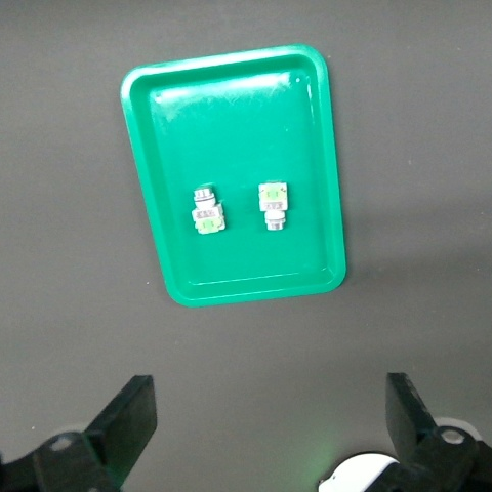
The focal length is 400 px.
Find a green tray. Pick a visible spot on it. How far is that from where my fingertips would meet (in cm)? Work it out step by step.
Where the fingertips would meet: at (272, 400), depth ≈ 16.4 cm
Green tray: at (234, 122), depth ≈ 53.5 cm
Ahead = object depth - fingertip depth = 53.5 - 16.4 = 37.1 cm
Right of the fingertips ≈ -7.5 cm
Down from the fingertips ≈ -23.5 cm
Straight-line distance = √(ahead² + right² + down²) = √(37.1² + (-7.5)² + (-23.5)²) = 44.6 cm
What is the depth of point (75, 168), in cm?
55.6
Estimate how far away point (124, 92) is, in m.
0.498
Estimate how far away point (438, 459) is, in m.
0.095
